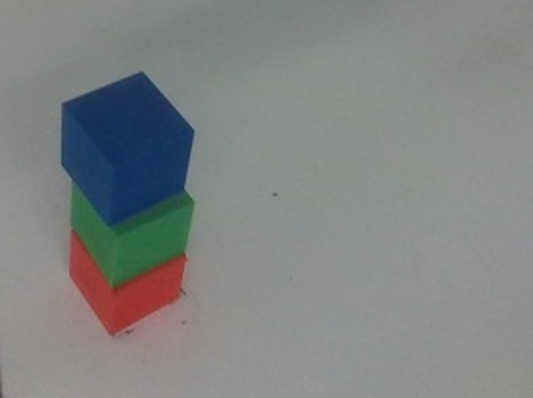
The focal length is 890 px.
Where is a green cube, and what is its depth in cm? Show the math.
Position in the image: (129, 246)
Endpoints: (79, 235), (186, 241)
Span in pixels = √((186 - 79)² + (241 - 235)²) = 107 px
Real span ≈ 6.0 cm
Depth = focal length × real span / span in pixels = 890 × 6.0 / 107 = 49.9 cm
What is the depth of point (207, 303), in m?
0.559
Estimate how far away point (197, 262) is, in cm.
57.8
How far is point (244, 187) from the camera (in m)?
0.622
